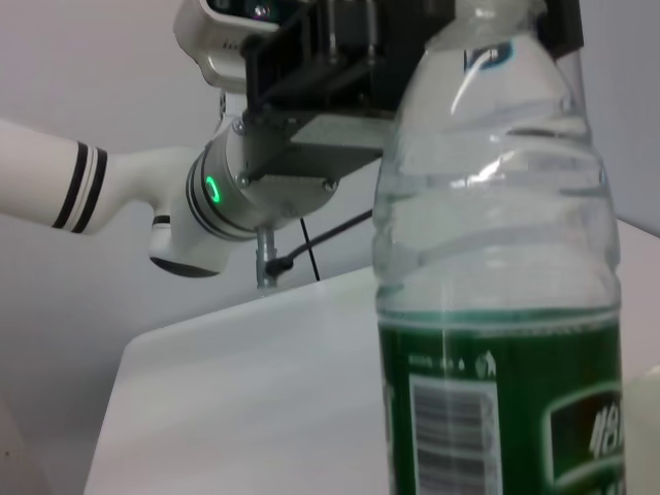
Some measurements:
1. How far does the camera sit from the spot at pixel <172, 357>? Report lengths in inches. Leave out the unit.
26.3
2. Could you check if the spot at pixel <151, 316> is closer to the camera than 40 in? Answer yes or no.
Yes
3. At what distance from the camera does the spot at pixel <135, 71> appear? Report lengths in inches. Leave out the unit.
26.1
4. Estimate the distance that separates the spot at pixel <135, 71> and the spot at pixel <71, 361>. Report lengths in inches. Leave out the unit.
13.7
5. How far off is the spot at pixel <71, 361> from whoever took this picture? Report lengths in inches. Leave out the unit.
29.5
